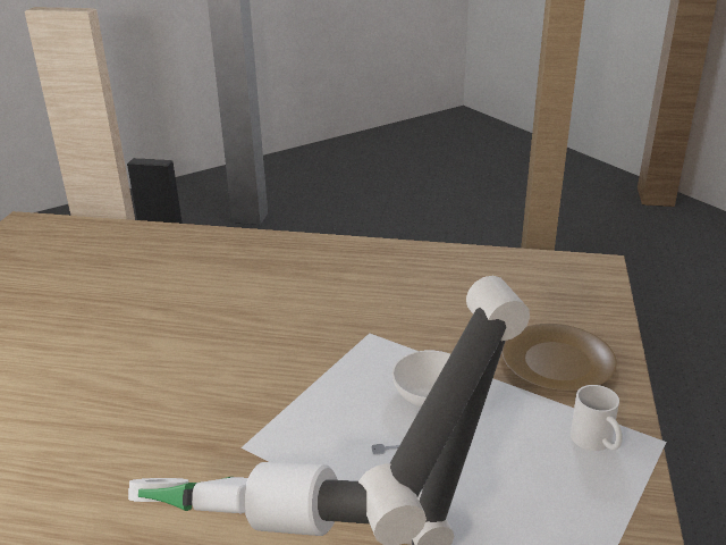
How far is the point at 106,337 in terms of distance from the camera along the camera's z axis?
5.310 feet

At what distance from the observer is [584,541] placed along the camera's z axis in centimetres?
115.0

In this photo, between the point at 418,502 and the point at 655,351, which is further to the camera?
the point at 655,351

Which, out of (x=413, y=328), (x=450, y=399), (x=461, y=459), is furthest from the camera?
(x=413, y=328)

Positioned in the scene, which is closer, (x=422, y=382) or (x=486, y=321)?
(x=486, y=321)

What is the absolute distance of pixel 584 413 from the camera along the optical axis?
128.4 centimetres

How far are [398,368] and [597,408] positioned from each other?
0.357m

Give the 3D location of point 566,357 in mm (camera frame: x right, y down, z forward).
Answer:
(398, 165, 1530)

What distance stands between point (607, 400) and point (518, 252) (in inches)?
24.99

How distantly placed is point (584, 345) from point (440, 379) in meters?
0.813

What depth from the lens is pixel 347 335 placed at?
1.612 m

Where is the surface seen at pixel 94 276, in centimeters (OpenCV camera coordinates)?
(-62.9, 0.9, 183.5)

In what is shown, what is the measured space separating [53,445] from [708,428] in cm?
179.4

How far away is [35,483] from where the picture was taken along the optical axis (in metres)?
1.269

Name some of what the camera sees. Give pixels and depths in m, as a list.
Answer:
- mug [596, 422]: 1.281 m
- plate [559, 357]: 1.530 m

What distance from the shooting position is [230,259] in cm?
189.4

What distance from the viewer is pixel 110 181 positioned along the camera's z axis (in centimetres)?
214.4

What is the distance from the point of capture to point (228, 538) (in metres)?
1.165
